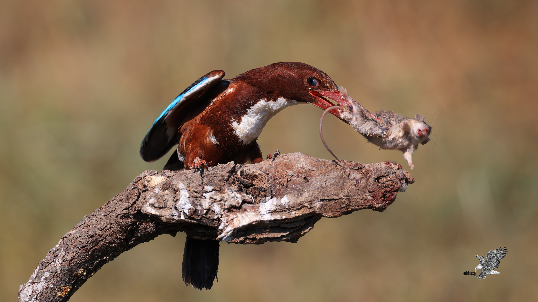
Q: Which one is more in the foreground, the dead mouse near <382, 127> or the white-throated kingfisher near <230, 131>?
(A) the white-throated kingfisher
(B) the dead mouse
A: (B) the dead mouse
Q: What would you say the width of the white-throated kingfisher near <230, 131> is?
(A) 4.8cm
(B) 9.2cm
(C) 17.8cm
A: (B) 9.2cm
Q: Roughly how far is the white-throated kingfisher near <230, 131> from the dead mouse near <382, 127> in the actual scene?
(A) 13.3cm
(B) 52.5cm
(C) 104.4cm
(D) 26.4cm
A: (A) 13.3cm
